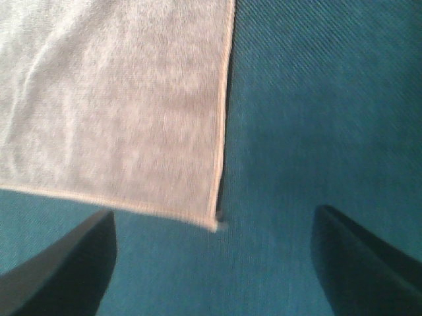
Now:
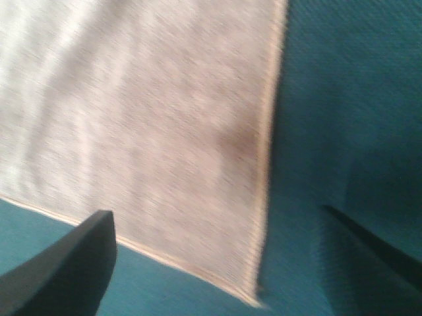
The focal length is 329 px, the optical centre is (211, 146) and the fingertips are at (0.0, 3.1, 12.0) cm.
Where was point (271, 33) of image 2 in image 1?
[228, 20]
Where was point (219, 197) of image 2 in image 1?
[188, 146]
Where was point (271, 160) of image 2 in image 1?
[227, 112]
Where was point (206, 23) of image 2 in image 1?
[180, 15]
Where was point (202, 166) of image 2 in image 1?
[174, 124]
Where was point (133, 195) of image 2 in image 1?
[113, 159]
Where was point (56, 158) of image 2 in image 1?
[40, 136]
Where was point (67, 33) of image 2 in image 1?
[62, 27]
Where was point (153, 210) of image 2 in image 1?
[131, 168]
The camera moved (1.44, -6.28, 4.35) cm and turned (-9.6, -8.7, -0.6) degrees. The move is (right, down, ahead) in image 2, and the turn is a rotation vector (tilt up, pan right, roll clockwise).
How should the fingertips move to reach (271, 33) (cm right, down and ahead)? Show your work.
Same point in image 1: (228, 20)
Lens distortion: small
With the camera's turn undone = (228, 20) rotated by (9.6, 8.7, 0.6) degrees = (284, -51)
Disparity in y = -51 − 33 = -84 px
Pixels from centre = -51 − 146 = -197 px
Depth = (focal length × move down − pixels from centre × move ahead) / disparity = (329 × (-6.28) − (-197) × 4.35) / (-84) = (-2066.12 − (-856.95)) / (-84) = -1209.17 / (-84) = 14.4 cm
Right of the camera = (x − centre x) × depth / focal length = (271 − 211) × 14.4 / 329 = 2.6 cm
Down from the camera = (y − centre y) × depth / focal length = (33 − 146) × 14.4 / 329 = -4.9 cm
Offset = (right, down, depth) − fingertips = (2.6, -4.9, 14.4) − (0.0, 3.1, 12.0) = (2.6, -8.0, 2.4) cm
Between the fingers? no
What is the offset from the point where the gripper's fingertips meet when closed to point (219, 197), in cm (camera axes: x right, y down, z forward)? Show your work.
Same point in image 1: (188, 146)
Lens distortion: small
With the camera's turn undone = (188, 146) rotated by (9.6, 8.7, 0.6) degrees = (238, 90)
Disparity in y = 90 − 197 = -107 px
Pixels from centre = 90 − 146 = -56 px
Depth = (focal length × move down − pixels from centre × move ahead) / disparity = (329 × (-6.28) − (-56) × 4.35) / (-107) = (-2066.12 − (-243.6)) / (-107) = -1822.52 / (-107) = 17.0 cm
Right of the camera = (x − centre x) × depth / focal length = (219 − 211) × 17.0 / 329 = 0.4 cm
Down from the camera = (y − centre y) × depth / focal length = (197 − 146) × 17.0 / 329 = 2.6 cm
Offset = (right, down, depth) − fingertips = (0.4, 2.6, 17.0) − (0.0, 3.1, 12.0) = (0.4, -0.5, 5.0) cm
Between the fingers? no
